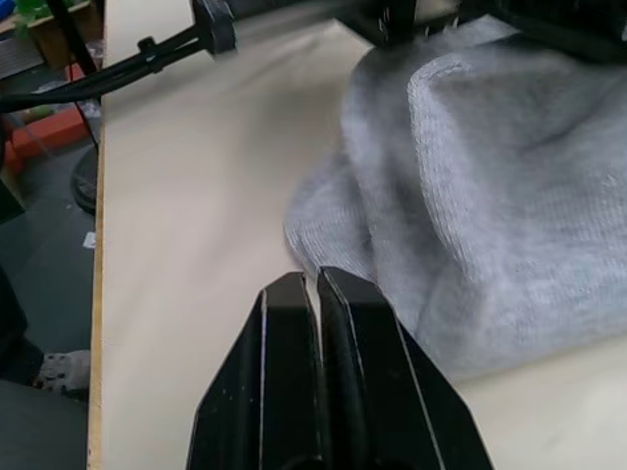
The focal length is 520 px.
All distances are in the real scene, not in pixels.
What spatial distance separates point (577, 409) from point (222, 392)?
0.087 metres

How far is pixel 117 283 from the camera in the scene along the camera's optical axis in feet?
0.580

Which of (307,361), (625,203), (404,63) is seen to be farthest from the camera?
(404,63)

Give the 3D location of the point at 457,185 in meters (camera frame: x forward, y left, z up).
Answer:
(0.108, -0.029, 0.010)

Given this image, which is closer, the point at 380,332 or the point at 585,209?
the point at 380,332

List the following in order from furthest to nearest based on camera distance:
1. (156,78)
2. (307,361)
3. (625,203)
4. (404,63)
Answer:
(156,78), (404,63), (625,203), (307,361)

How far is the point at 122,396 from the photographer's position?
0.482 ft

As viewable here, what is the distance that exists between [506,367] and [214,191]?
0.123m

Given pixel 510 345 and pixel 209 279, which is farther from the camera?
pixel 209 279

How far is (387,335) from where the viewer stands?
0.073 meters

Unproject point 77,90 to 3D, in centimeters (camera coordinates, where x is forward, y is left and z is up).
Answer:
(23.0, 10.8, 6.6)

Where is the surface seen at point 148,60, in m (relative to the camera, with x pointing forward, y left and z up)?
(0.237, 0.077, 0.081)

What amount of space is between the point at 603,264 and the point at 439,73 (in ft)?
0.175

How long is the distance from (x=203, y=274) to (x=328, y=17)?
0.088 meters

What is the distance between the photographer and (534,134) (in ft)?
0.402

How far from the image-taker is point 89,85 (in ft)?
0.765

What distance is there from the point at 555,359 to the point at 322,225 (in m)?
0.073

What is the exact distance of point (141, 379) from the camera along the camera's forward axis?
0.489 feet

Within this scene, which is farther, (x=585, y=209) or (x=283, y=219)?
(x=283, y=219)

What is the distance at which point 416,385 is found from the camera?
6.6cm

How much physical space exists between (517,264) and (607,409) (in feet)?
0.129

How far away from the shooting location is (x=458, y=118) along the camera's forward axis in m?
0.117

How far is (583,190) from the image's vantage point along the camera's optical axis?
113 mm
